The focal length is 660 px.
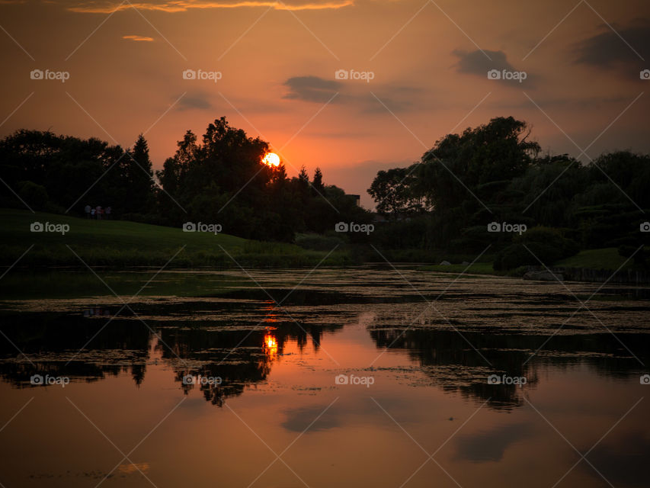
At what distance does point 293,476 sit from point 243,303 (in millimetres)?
16193

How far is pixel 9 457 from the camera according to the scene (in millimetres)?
6897

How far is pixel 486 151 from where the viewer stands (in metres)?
64.4

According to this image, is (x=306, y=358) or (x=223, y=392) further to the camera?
(x=306, y=358)

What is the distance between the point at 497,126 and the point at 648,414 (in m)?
62.9

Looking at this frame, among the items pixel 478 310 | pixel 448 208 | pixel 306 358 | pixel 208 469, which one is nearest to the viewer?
pixel 208 469

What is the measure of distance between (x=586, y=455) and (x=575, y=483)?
34.8 inches

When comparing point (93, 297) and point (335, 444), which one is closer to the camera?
point (335, 444)

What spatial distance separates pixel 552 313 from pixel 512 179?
144 ft

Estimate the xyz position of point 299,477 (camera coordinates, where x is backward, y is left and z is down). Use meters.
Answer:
(-6.36, 0.24, 2.26)

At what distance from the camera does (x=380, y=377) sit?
35.5 feet

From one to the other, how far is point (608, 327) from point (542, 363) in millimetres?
5650

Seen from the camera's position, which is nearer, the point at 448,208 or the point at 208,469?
the point at 208,469

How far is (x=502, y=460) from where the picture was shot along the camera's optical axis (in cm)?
681

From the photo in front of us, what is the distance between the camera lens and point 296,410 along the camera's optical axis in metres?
8.64

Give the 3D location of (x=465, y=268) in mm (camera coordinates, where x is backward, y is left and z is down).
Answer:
(-50703, -10901, 1927)

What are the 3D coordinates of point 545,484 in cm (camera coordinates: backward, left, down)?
(-623, -212, 230)

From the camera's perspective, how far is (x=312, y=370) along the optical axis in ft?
37.0

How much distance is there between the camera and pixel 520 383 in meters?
10.3

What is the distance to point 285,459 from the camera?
683 centimetres

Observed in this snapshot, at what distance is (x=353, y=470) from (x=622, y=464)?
111 inches

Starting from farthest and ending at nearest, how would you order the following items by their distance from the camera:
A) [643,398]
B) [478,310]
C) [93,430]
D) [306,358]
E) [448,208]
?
[448,208], [478,310], [306,358], [643,398], [93,430]

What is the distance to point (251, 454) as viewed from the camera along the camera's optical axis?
698cm
